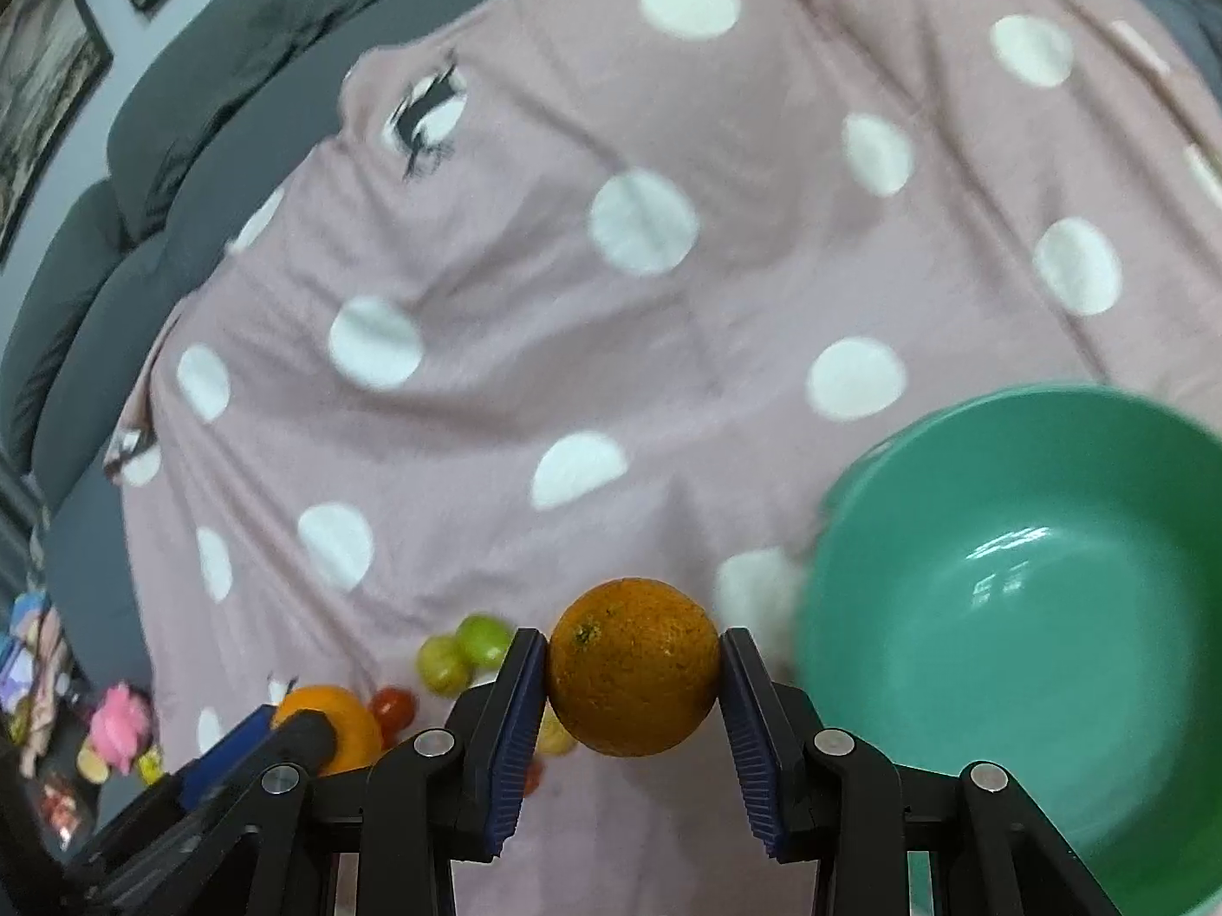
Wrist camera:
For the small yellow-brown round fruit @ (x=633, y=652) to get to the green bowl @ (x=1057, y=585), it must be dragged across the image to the right.
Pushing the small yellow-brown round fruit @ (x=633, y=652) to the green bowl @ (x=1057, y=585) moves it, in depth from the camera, farther
